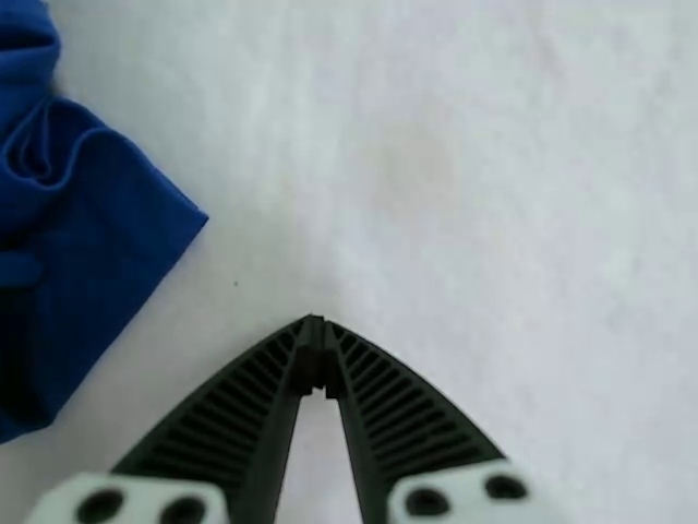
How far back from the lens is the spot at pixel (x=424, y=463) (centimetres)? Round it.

The spot at pixel (x=424, y=463) sits about 8 cm away.

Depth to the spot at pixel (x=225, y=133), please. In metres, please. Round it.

The spot at pixel (x=225, y=133) sits about 0.12 m away.

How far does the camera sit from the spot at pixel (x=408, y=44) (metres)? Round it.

About 0.12 m from the camera.

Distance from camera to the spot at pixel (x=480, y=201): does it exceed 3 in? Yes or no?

yes

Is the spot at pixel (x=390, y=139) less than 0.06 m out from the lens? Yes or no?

no

